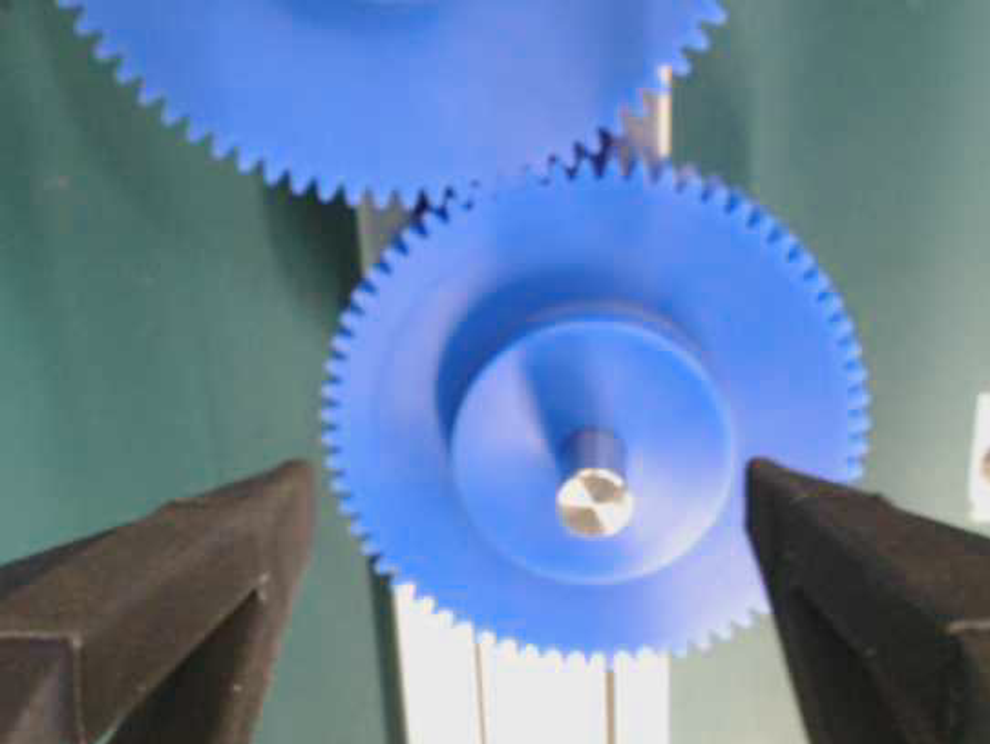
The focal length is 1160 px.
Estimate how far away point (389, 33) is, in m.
0.19
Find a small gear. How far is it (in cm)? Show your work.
Position in the image: (567, 366)
Edges: (451, 609), (737, 194)
Apparent span = sqrt((737 - 451)^2 + (609 - 194)^2) = 504 px
Actual span ≈ 9.6 cm
Depth = focal length * actual span / apparent span = 1160 * 9.6 / 504 = 22.1 cm
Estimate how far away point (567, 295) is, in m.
0.20
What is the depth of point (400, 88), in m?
0.20
